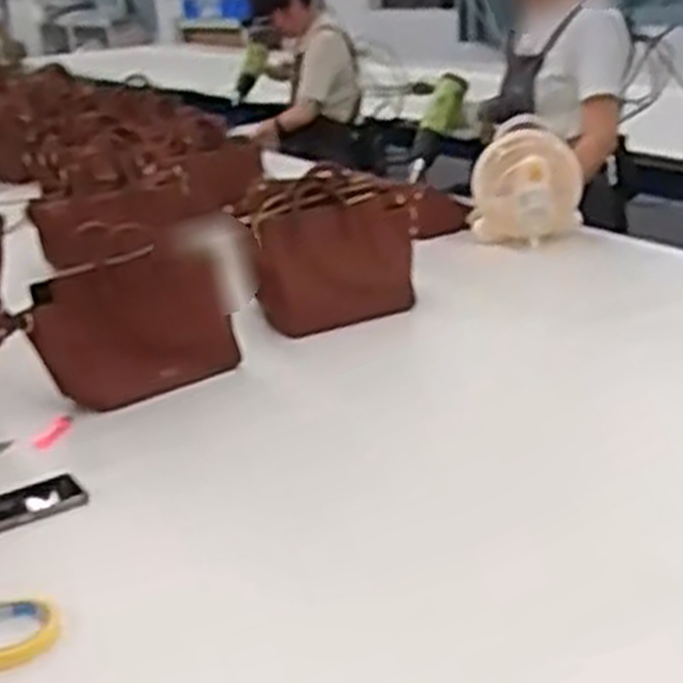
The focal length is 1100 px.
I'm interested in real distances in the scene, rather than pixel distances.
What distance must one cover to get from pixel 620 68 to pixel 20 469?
72.05 inches

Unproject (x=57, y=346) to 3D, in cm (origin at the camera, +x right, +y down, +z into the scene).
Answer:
(-40.6, 0.7, 158.9)

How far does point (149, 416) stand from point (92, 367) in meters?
0.127

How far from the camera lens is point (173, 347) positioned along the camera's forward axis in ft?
5.327

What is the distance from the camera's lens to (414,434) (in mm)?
1603

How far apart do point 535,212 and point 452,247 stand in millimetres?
231

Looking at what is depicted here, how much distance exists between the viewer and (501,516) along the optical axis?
156.5cm

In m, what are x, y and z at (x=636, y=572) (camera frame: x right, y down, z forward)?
(0.390, 0.305, 1.447)

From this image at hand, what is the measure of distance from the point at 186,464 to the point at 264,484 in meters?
0.104

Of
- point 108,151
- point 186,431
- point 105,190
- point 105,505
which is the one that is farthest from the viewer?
point 108,151

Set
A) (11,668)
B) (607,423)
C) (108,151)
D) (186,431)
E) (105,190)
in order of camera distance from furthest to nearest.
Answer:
(108,151)
(105,190)
(607,423)
(186,431)
(11,668)

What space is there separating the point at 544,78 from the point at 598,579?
1.380 meters

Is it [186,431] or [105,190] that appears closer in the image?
[186,431]

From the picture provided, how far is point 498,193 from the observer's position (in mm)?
2320

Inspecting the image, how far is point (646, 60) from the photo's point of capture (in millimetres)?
2653

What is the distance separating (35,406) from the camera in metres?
1.586

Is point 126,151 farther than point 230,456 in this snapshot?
Yes

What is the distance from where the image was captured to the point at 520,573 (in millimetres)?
1508

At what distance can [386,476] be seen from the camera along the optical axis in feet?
5.076

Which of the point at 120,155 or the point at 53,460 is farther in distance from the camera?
the point at 120,155

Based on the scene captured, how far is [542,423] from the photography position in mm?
1708

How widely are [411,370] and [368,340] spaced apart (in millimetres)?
187

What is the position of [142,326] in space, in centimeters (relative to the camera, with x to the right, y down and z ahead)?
(-28.5, -2.1, 159.0)
